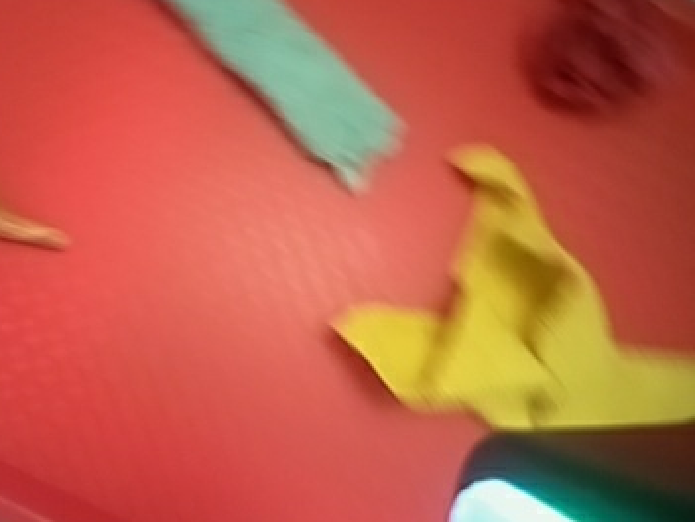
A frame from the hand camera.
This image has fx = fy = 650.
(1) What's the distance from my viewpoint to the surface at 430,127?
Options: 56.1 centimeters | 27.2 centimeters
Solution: 27.2 centimeters
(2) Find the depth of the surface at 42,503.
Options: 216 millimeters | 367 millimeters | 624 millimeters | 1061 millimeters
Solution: 216 millimeters
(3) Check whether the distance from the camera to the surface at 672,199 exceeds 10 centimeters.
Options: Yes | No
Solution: Yes
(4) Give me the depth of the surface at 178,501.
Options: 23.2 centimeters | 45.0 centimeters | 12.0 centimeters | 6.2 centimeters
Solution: 23.2 centimeters
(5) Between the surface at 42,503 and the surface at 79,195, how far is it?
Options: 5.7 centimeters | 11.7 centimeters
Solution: 11.7 centimeters
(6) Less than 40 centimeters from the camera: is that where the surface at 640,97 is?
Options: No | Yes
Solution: Yes
